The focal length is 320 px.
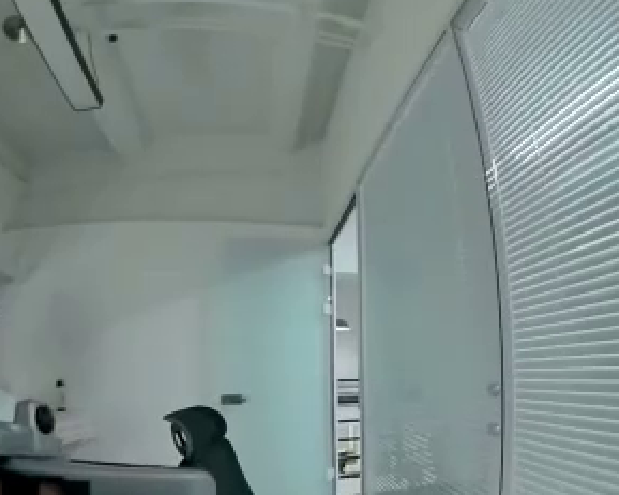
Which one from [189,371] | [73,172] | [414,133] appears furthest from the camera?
[73,172]

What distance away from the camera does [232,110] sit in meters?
3.07

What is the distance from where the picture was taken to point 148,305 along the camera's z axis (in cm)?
258.8

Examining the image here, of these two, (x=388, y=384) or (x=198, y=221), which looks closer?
(x=388, y=384)

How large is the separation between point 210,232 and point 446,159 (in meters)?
2.29

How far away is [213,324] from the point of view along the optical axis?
259.0cm

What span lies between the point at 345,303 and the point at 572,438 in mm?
2502

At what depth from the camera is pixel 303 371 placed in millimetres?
2522

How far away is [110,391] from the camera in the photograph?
2.26 metres

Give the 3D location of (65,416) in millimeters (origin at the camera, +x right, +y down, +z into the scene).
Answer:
(-1991, 1165, 2020)

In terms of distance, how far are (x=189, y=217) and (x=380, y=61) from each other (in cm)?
200.5

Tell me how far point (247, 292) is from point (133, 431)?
1487 millimetres

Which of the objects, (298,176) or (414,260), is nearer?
(414,260)

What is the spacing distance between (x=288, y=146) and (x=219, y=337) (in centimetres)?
201.1

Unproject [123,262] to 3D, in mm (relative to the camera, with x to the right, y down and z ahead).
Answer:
(-1622, 58, 2713)

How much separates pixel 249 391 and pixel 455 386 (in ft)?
6.51

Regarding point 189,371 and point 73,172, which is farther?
point 73,172

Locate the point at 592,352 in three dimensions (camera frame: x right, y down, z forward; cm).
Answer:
(50.8, 15.4, 42.6)

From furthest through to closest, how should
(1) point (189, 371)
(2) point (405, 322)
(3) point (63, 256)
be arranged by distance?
(3) point (63, 256) → (1) point (189, 371) → (2) point (405, 322)

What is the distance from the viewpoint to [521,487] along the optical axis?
0.48 meters

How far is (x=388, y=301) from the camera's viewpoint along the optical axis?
56.75 inches

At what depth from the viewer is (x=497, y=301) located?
71.4cm

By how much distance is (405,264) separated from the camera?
4.256 feet
